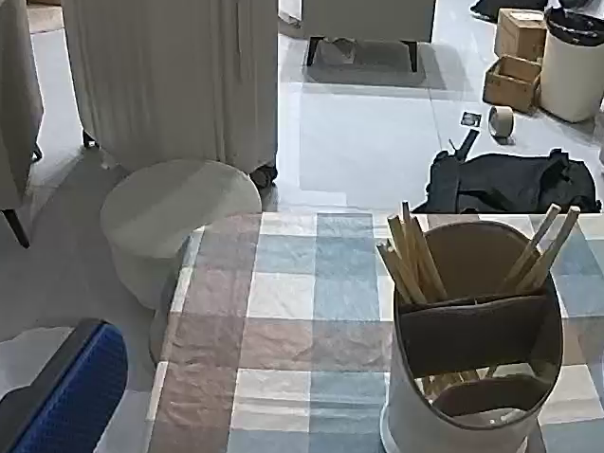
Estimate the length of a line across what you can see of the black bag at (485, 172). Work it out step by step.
Physical span: about 36.3 cm
Edge pixels: (430, 172), (589, 172)
Span in pixels = 589 - 430 = 159 px
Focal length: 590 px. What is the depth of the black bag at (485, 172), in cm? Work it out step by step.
Distance from the camera = focal length * physical span / span in pixels = 590 * 36.3 / 159 = 134.7 cm
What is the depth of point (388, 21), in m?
1.85
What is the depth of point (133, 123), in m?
1.12
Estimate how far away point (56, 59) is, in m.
1.90
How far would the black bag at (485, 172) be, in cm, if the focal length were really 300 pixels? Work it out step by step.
Distance from the camera = focal length * physical span / span in pixels = 300 * 36.3 / 159 = 68.5 cm
